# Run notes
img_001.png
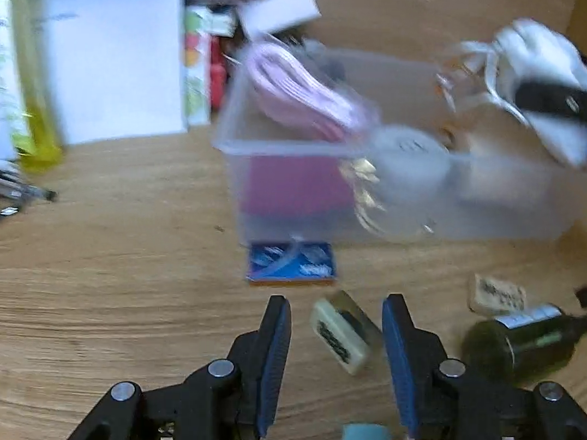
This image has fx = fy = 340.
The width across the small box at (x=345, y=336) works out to 2.5 centimeters.
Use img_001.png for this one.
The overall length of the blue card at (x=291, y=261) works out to 4.9 centimeters.
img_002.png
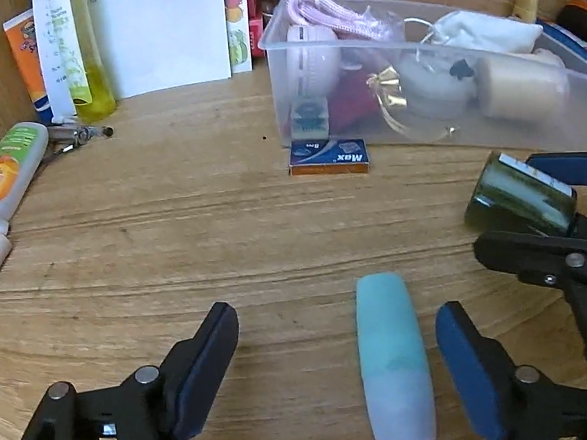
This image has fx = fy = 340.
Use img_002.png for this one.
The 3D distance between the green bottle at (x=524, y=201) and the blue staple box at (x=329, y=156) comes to 11.6 centimeters.
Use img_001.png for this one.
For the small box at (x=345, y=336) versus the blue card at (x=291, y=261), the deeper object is the blue card.
